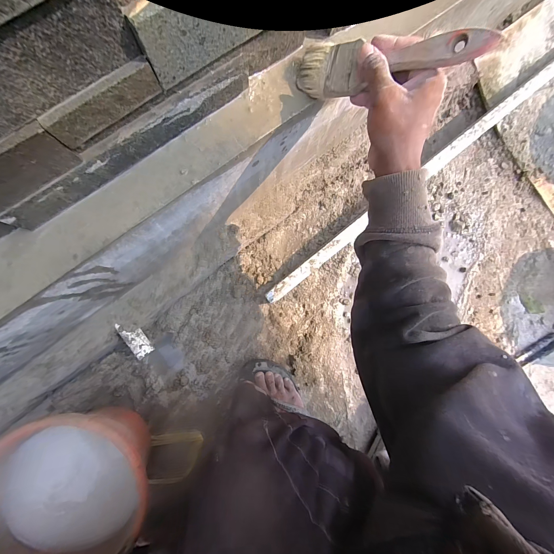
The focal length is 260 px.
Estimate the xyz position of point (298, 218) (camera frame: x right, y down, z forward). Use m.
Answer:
(0.049, -0.131, 0.575)

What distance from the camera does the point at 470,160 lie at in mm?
612

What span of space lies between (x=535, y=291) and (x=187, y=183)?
780 mm

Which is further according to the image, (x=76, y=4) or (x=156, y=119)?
(x=156, y=119)

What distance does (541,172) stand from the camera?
0.60 meters

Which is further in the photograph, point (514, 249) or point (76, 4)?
point (514, 249)

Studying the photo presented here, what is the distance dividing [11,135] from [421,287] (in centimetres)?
39.3

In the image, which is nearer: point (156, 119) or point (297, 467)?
point (297, 467)

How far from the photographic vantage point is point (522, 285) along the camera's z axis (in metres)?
0.59

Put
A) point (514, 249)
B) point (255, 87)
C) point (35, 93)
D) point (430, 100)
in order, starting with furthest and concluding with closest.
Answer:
point (514, 249)
point (255, 87)
point (430, 100)
point (35, 93)

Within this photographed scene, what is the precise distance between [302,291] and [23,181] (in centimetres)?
45.4

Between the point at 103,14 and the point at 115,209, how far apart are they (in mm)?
169

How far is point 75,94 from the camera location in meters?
0.21

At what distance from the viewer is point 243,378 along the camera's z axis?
0.54 metres

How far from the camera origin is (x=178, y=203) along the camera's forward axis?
1.037 ft

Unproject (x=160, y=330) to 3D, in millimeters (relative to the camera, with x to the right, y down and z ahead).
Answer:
(-245, 113, 537)

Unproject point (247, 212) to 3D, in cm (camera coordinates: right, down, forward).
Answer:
(-5.8, -12.7, 50.1)

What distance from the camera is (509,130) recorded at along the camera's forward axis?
600 mm

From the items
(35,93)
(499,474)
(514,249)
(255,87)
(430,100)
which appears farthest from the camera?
(514,249)

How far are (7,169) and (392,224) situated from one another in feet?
1.17

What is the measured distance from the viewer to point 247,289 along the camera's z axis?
554mm

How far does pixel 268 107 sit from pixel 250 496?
1.262 feet

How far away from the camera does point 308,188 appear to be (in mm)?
526
